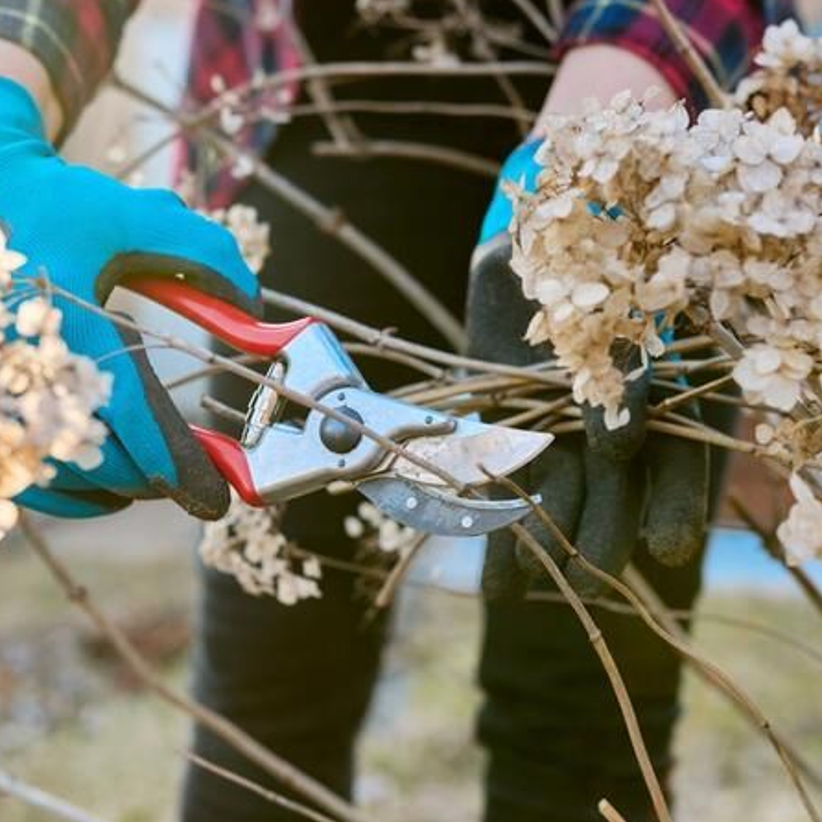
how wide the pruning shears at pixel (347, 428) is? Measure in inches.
Approximately 2.4in.
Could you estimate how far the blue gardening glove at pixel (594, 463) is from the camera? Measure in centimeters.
Approximately 97.6cm.
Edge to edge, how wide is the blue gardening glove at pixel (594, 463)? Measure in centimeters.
Approximately 10.1cm.
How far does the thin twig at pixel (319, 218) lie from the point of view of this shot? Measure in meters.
Approximately 1.220m.
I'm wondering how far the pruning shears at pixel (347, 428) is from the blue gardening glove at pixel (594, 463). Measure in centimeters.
Approximately 10.7cm.
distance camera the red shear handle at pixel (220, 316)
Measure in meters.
Approximately 0.990m.
